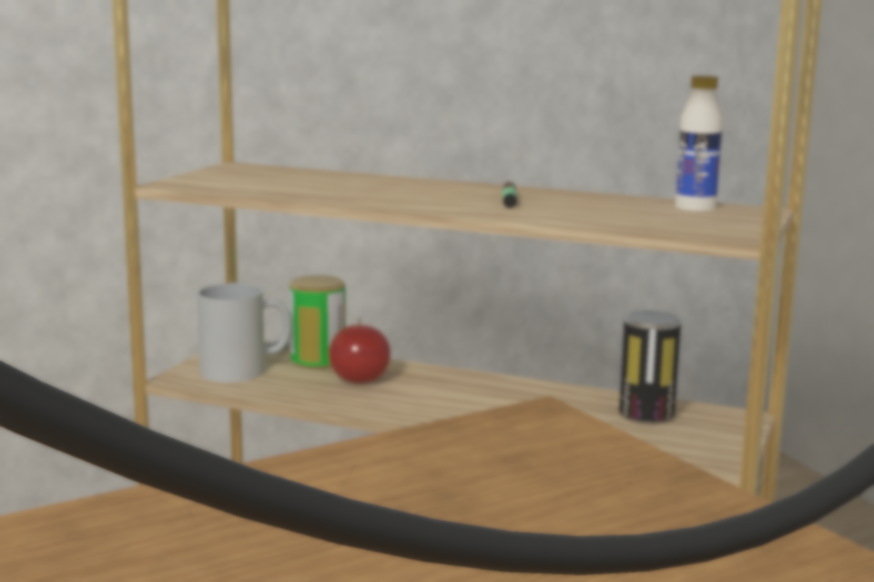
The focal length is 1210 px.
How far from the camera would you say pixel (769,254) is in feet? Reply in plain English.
About 4 ft from the camera.
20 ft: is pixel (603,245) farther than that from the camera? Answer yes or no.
no
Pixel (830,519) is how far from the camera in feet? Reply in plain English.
10 ft or so.
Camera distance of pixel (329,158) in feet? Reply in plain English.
It's 9 ft away.
